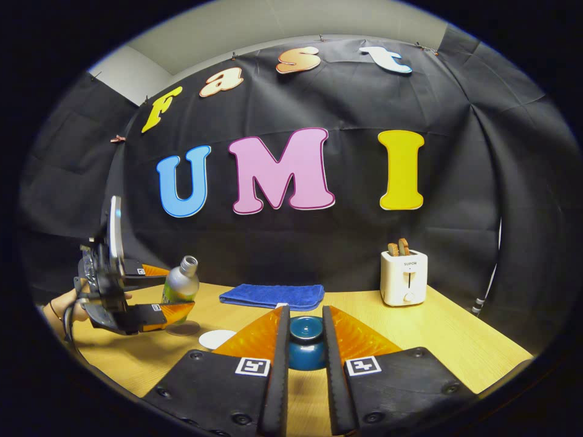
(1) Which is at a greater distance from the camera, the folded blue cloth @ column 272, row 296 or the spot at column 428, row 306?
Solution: It's the folded blue cloth @ column 272, row 296.
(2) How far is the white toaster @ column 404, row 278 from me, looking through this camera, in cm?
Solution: Somewhere near 43.2 centimeters.
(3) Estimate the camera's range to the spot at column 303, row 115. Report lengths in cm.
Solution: The camera is 64.8 centimeters from the spot at column 303, row 115.
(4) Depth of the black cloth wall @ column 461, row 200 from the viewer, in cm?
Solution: I'd estimate 46.0 centimeters.
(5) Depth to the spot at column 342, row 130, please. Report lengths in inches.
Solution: 23.9 inches or so.
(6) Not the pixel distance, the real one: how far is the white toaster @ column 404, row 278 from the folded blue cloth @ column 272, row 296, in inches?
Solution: 17.3 inches or so.
